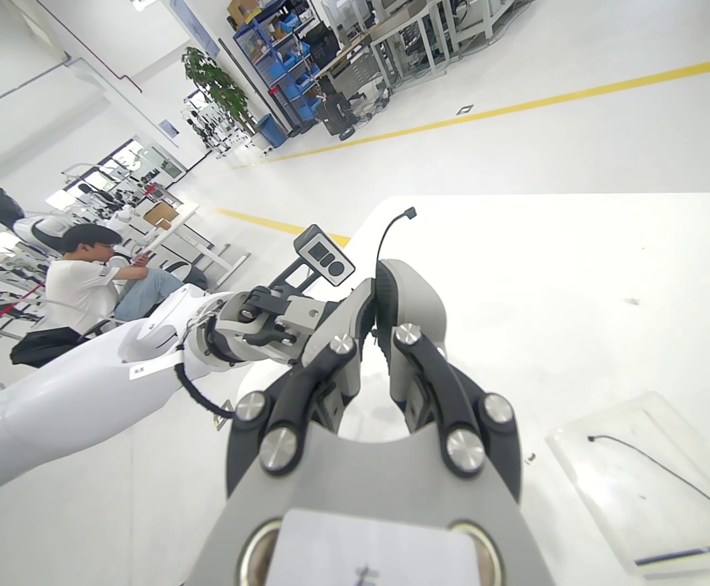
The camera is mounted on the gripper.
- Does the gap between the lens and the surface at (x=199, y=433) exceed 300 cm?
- Nope.
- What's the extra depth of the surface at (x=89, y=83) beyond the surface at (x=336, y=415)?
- It's 445 cm deeper.
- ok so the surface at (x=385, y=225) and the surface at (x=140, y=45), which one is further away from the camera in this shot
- The surface at (x=140, y=45) sits farther back.
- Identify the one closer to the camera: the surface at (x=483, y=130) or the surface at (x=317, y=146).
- The surface at (x=483, y=130) is the nearer one.
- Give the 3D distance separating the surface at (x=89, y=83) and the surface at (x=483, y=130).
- They're about 712 cm apart.
